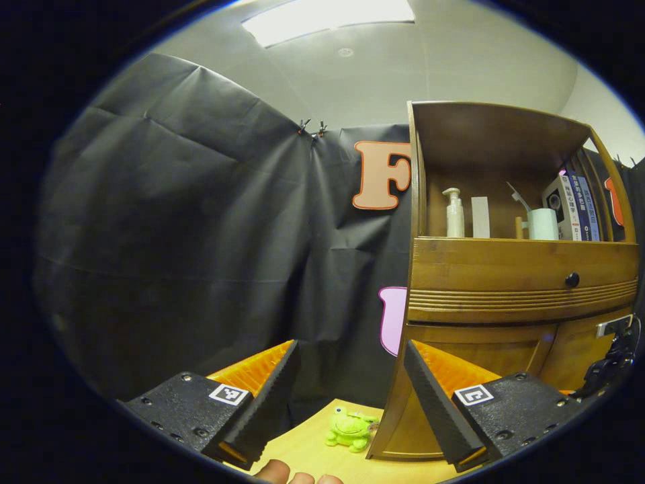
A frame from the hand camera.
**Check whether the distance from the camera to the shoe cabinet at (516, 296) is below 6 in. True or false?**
false

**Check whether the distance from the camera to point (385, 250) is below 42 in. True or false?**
true

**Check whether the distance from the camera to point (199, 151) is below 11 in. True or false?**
false

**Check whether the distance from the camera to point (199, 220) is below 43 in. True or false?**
true

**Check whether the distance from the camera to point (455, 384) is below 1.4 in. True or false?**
false

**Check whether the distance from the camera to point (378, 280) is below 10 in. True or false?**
false

